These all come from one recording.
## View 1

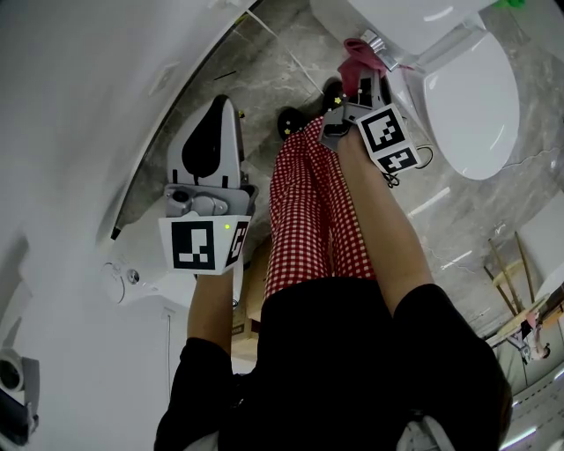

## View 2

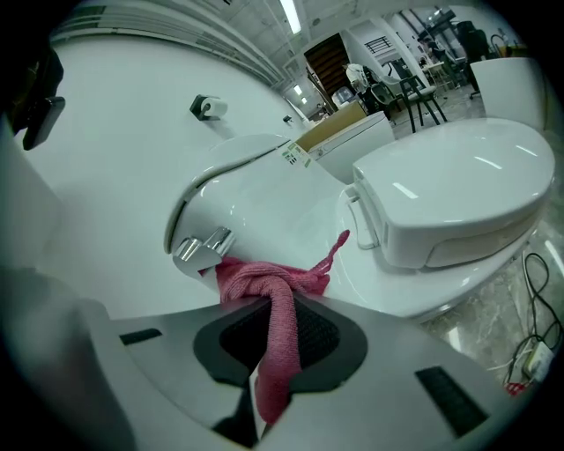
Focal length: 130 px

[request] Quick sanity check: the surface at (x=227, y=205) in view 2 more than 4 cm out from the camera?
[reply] yes
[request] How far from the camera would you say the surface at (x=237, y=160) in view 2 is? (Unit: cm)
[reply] 14.5
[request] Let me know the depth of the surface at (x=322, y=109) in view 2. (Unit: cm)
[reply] 358.6
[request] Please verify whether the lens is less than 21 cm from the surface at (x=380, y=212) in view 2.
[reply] yes
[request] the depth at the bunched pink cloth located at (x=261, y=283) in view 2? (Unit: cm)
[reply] 10.1
